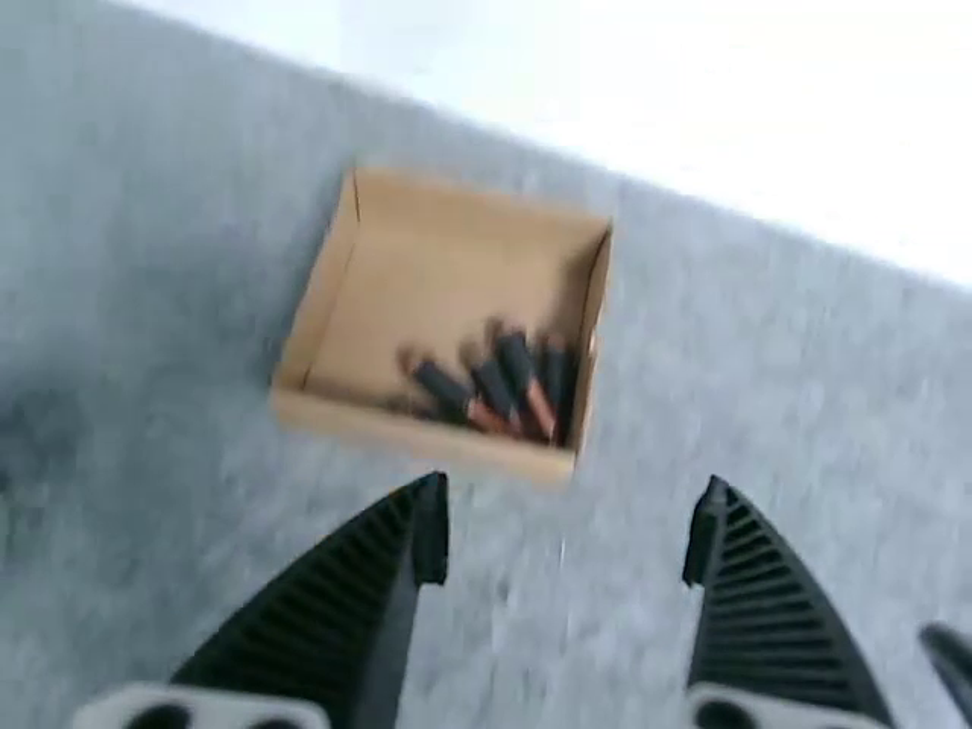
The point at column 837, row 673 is 28 cm above the table.
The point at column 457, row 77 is 3 cm above the table.
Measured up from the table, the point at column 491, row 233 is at 2 cm.
